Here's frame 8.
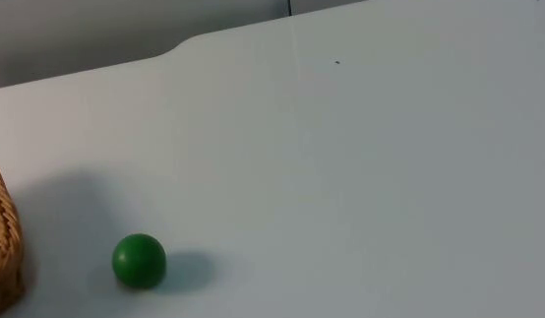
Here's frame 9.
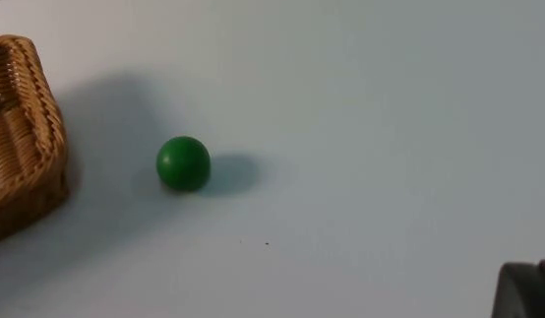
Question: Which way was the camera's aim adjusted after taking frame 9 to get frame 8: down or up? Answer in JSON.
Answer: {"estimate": "up"}

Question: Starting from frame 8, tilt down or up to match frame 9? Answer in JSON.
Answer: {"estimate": "down"}

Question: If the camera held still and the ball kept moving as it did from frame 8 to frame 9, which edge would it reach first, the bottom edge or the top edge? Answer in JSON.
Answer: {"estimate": "the top edge"}

